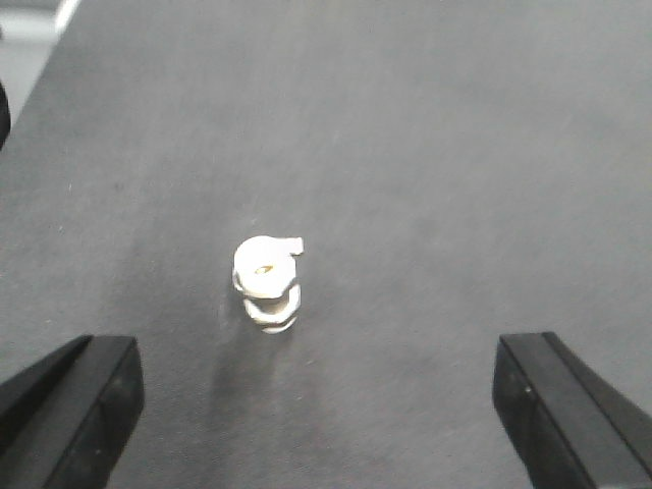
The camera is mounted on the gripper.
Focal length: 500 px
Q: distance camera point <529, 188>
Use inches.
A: 18.5 inches
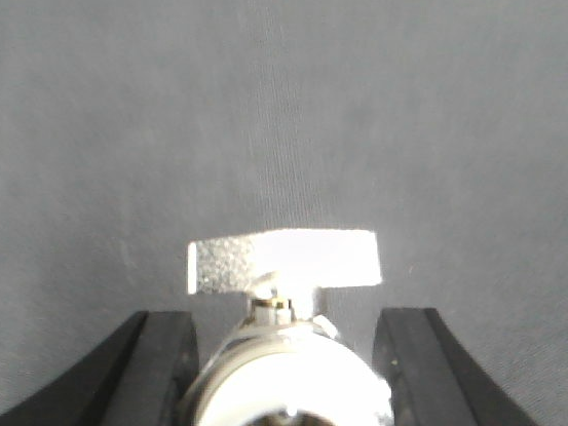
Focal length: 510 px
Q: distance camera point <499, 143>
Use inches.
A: 14.2 inches
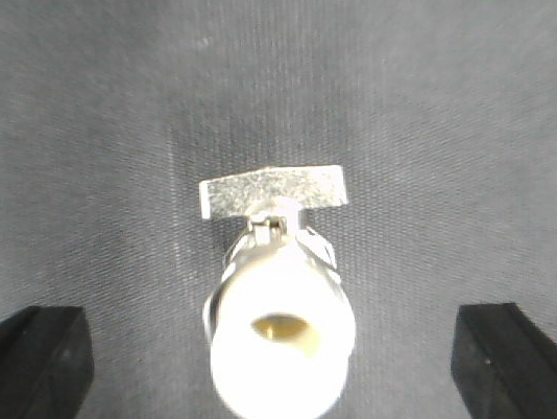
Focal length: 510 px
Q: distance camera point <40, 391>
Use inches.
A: 3.3 inches
